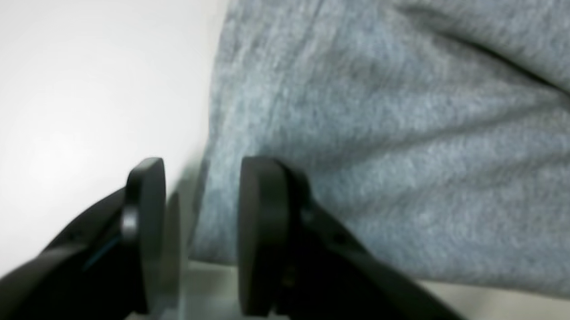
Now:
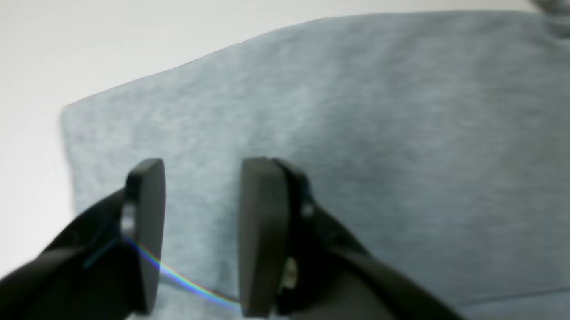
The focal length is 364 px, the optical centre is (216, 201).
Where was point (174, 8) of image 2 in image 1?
out of view
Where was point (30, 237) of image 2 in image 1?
out of view
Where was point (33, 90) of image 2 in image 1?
out of view
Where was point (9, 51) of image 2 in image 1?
out of view
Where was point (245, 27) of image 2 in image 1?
out of view
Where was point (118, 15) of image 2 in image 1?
out of view
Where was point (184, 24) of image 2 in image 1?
out of view
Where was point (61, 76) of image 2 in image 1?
out of view
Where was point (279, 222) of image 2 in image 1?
on the gripper
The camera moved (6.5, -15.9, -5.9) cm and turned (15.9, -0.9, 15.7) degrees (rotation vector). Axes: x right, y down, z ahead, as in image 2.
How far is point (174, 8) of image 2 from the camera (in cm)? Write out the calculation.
In image 1: out of view, so can't triangulate
Depth ≈ 26.0 cm
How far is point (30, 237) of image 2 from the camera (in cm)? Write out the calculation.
In image 1: out of view, so can't triangulate
Depth ≈ 23.1 cm
